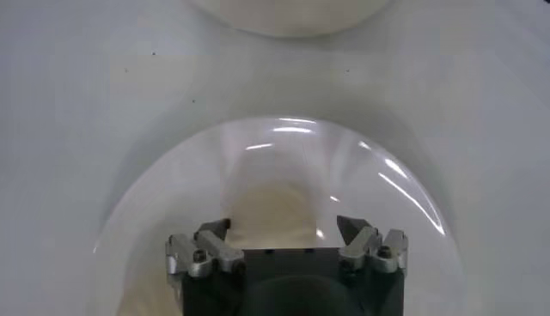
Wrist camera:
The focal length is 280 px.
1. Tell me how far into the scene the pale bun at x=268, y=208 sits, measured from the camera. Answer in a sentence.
The camera is 25.2 cm from the pale bun at x=268, y=208.
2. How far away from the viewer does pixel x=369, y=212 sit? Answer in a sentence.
Its depth is about 25.8 cm.
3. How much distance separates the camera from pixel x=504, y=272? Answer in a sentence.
That's 27.0 cm.
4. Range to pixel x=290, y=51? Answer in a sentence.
The depth is 28.0 cm.
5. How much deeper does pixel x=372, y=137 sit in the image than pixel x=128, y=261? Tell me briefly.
Around 4.2 cm deeper.
